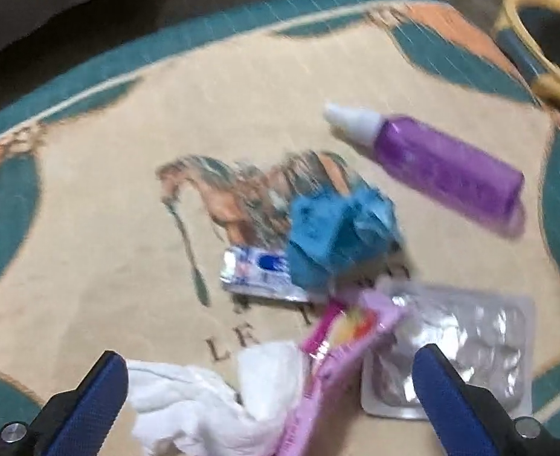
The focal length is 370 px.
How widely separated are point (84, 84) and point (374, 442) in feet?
1.035

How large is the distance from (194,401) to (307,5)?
308 millimetres

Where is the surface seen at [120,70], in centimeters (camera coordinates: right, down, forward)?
(-12.7, -12.9, 26.1)

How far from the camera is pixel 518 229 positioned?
189mm

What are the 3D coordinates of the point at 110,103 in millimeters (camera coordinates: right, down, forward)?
(-127, -96, 250)

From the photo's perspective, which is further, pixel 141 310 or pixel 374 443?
pixel 141 310

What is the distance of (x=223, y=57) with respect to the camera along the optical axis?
263 mm

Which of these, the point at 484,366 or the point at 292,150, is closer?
the point at 484,366

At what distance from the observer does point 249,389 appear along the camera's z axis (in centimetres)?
15.5

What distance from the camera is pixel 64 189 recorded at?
222 mm

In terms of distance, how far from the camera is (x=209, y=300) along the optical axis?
186 mm

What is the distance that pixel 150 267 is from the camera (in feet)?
0.642

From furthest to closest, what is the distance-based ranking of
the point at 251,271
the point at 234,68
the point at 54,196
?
the point at 234,68 > the point at 54,196 > the point at 251,271

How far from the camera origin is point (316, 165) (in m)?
0.220

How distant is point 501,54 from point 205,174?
271mm

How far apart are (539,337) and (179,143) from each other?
0.808 feet

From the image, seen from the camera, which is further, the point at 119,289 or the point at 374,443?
the point at 119,289

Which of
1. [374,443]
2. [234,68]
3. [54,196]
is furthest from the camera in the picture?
[234,68]

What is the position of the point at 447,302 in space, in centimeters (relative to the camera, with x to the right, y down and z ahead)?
(8.4, 3.6, 17.0)

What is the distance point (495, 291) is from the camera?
0.175 m

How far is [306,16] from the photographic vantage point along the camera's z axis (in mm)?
278

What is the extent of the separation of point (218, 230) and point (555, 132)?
252mm

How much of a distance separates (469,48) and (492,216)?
0.562 feet
